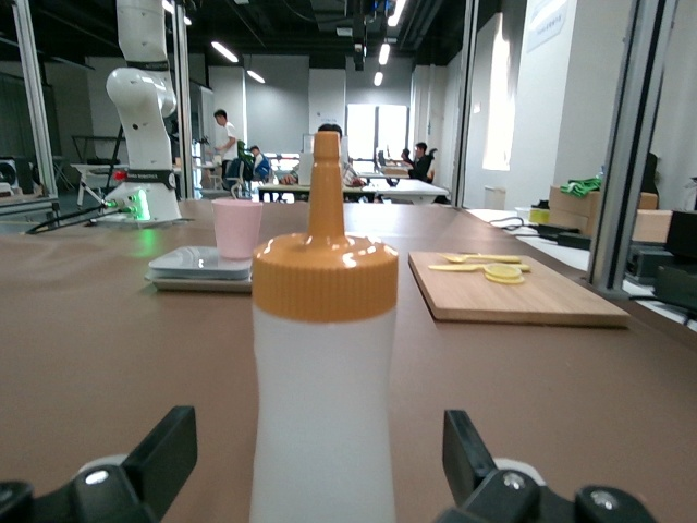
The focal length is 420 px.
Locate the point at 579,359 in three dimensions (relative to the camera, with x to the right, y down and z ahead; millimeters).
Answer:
(232, 97, 424)

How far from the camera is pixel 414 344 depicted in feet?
1.466

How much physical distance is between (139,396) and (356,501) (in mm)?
257

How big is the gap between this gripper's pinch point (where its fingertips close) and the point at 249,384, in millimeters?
214

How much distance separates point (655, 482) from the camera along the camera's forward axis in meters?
0.259

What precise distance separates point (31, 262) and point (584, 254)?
1.111 metres

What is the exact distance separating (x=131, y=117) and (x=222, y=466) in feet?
3.478

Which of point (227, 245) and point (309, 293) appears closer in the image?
point (309, 293)

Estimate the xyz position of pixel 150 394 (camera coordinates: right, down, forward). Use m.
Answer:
(-0.162, 0.106, 0.338)

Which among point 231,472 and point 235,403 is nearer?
point 231,472

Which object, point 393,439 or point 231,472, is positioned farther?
point 393,439

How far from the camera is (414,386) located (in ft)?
1.193

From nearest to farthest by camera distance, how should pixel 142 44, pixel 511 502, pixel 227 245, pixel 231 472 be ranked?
1. pixel 511 502
2. pixel 231 472
3. pixel 227 245
4. pixel 142 44

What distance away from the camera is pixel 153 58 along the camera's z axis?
3.603 feet

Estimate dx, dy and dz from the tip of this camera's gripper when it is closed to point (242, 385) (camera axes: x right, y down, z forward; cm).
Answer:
(-8.2, 4.4, 19.3)

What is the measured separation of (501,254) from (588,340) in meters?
0.461

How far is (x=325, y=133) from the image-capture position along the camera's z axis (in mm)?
139

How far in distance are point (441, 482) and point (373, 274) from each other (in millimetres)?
183

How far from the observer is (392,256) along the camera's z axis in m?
0.143

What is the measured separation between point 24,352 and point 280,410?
15.37 inches

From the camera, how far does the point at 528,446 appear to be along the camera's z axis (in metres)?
0.290

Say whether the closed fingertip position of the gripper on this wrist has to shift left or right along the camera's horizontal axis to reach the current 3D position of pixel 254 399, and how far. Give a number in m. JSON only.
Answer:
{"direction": "left", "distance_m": 0.067}

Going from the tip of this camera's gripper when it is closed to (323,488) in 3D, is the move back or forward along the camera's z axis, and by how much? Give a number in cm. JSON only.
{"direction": "back", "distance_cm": 2.2}

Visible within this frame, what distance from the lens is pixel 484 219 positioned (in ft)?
4.808

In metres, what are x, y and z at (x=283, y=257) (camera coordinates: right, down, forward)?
(-0.021, -0.002, 0.134)

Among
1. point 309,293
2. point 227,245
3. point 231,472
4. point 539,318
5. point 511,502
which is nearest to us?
point 511,502

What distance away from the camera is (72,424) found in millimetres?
298
